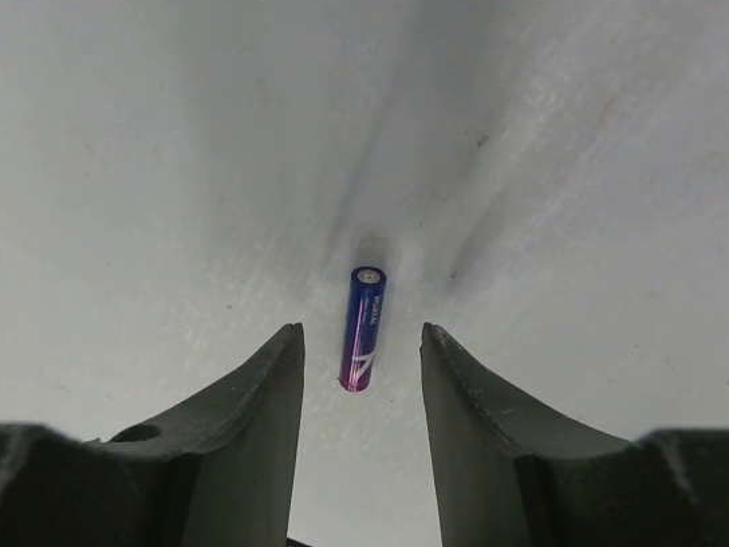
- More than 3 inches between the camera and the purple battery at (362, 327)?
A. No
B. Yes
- B. Yes
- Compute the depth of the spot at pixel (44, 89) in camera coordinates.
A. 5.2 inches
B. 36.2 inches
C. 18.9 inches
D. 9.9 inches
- A. 5.2 inches
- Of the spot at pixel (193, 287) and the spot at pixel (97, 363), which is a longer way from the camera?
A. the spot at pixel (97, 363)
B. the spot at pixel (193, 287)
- A. the spot at pixel (97, 363)
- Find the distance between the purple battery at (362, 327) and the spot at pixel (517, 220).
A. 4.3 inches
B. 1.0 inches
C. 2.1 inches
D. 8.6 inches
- C. 2.1 inches
